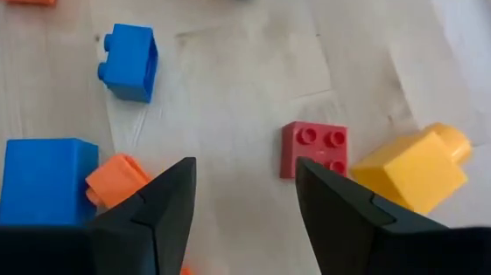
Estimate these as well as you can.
Swinging the camera right or left: which one points it more at the yellow block at (411, 171)?
Answer: right
In image pixel coordinates, with x growing rightward, does the red block at (314, 140) have a larger x value than the blue one-stud block at (49, 165)?
Answer: yes
Pushing the yellow block at (411, 171) from its right side in the image, would it travel toward the edge or the middle of the photo?
Answer: the middle
Sweeping the gripper from the image's right edge toward its left edge, which object does it meet first, the blue one-stud block at (49, 165) or the red block at (314, 140)?
Answer: the red block
